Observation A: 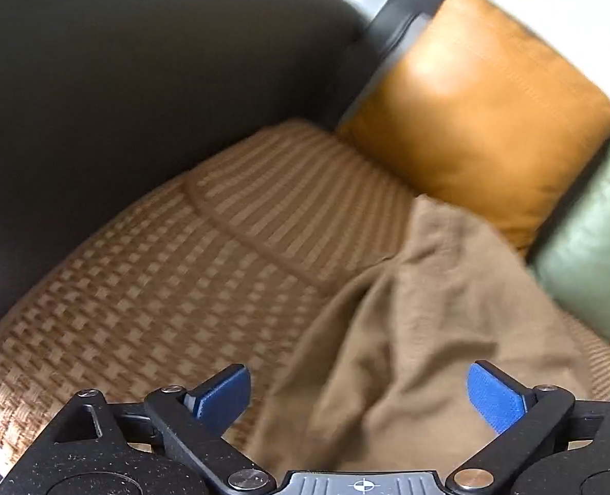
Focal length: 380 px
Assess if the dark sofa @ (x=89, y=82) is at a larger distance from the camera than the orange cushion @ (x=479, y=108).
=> No.
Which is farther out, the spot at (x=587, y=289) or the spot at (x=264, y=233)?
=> spot at (x=587, y=289)
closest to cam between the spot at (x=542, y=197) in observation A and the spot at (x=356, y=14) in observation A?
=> spot at (x=542, y=197) in observation A
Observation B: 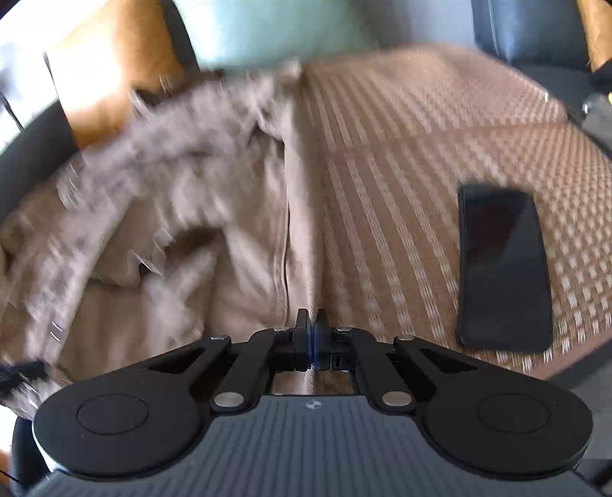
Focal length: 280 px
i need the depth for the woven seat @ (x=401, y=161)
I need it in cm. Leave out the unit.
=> 27.0
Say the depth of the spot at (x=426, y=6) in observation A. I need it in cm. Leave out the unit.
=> 62.7
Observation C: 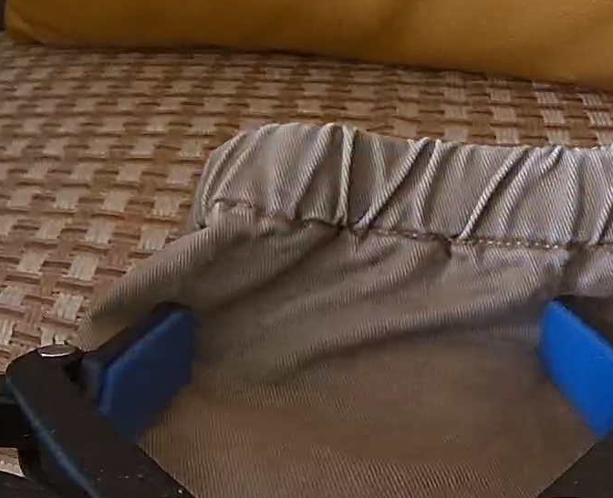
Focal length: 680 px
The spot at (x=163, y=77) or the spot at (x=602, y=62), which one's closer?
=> spot at (x=602, y=62)
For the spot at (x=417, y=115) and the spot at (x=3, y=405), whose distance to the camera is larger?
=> spot at (x=417, y=115)
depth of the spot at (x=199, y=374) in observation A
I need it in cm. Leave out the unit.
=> 23.0
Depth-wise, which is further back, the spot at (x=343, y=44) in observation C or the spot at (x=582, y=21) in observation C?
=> spot at (x=343, y=44) in observation C
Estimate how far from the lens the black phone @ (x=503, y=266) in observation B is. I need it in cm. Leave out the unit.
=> 18.2
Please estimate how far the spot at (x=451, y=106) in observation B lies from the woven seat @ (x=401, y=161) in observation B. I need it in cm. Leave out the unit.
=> 14.3
